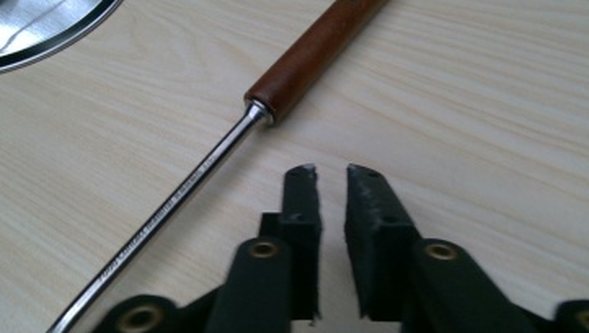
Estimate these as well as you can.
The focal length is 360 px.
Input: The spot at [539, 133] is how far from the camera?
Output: 0.143 meters
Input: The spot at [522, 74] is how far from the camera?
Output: 0.158 meters
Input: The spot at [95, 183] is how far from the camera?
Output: 0.143 meters
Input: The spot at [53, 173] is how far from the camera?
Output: 0.146 meters
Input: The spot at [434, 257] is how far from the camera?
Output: 0.067 meters
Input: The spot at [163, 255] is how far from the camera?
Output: 0.127 meters
